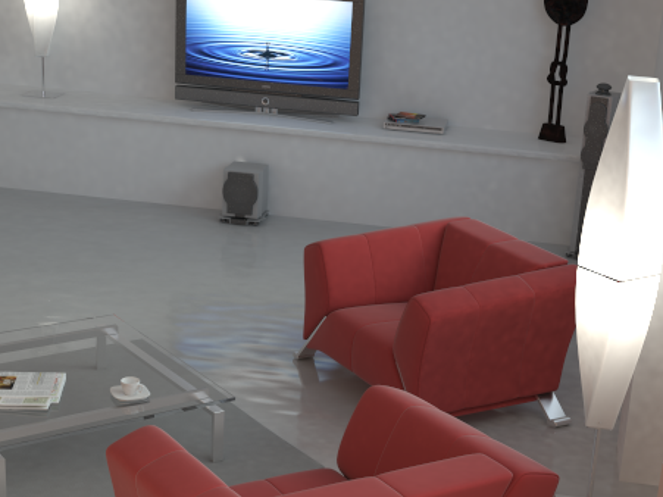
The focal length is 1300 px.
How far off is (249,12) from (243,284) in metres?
2.45

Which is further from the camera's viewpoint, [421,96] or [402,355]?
[421,96]

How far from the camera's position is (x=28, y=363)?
574 cm

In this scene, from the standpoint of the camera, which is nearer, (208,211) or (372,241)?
(372,241)

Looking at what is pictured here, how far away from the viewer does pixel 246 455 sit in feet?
18.4

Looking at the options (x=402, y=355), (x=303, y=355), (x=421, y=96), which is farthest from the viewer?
(x=421, y=96)

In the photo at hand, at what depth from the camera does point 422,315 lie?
5620mm

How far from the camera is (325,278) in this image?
20.9 ft

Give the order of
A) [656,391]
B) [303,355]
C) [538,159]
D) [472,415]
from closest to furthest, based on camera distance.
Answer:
[656,391] < [472,415] < [303,355] < [538,159]

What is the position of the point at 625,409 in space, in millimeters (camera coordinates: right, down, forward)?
(1292, 707, 5643)

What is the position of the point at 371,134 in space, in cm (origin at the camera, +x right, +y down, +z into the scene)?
(28, -79, 913)

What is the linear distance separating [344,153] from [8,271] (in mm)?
2543

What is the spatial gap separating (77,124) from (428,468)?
20.3ft

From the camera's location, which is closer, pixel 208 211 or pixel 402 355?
pixel 402 355

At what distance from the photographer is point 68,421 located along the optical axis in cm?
519

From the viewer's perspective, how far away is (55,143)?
9.59 metres

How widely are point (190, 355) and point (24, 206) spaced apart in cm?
304

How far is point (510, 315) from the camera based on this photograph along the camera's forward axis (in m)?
5.81

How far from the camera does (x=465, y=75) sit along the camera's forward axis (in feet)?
31.2

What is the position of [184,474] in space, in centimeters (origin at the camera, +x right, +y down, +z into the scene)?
(-44, 68, 390)

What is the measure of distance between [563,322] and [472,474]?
2.24 meters

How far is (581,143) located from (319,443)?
426cm

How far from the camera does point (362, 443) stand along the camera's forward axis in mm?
4576
